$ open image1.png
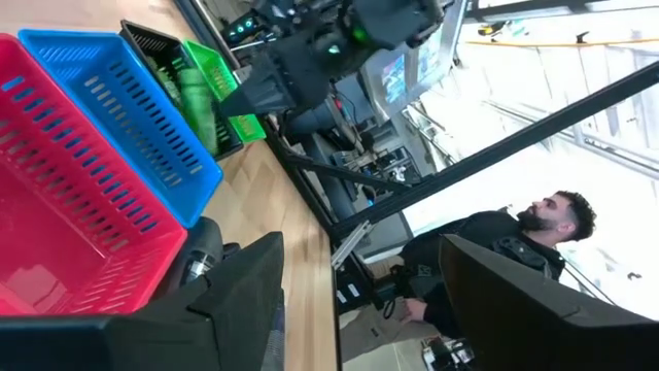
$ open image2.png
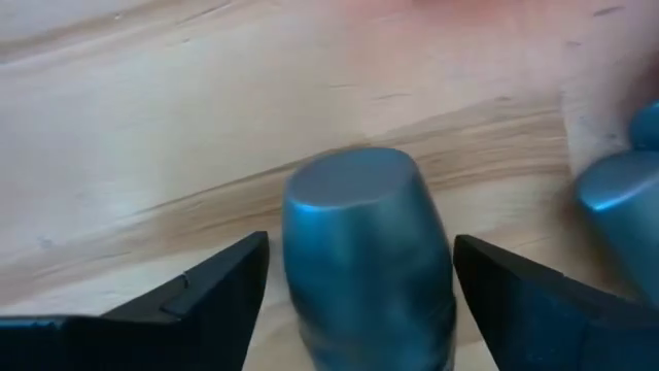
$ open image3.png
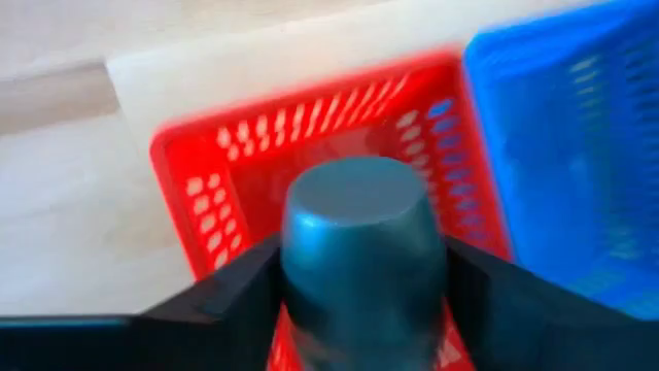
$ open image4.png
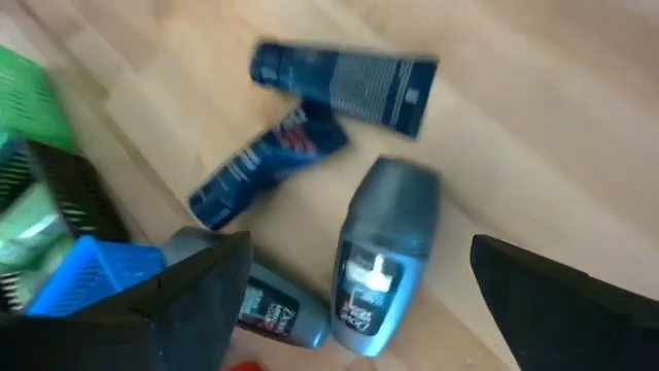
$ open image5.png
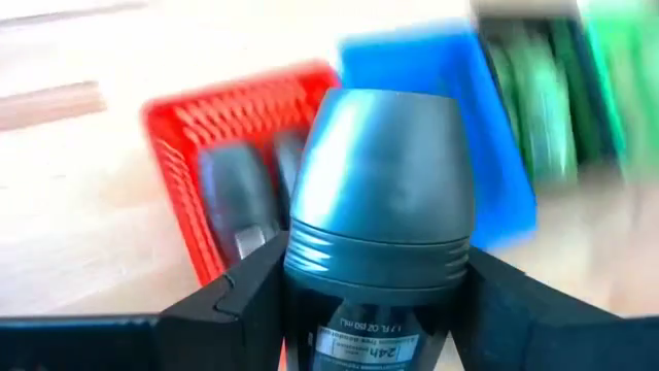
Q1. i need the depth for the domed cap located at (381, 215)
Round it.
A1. 7 cm

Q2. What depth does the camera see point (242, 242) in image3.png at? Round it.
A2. 16 cm

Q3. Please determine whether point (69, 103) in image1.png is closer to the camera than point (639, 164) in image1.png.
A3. yes

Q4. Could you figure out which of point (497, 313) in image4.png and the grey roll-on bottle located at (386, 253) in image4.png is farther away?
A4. the grey roll-on bottle located at (386, 253) in image4.png

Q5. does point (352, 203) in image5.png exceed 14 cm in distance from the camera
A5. no

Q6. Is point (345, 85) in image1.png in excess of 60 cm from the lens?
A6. yes

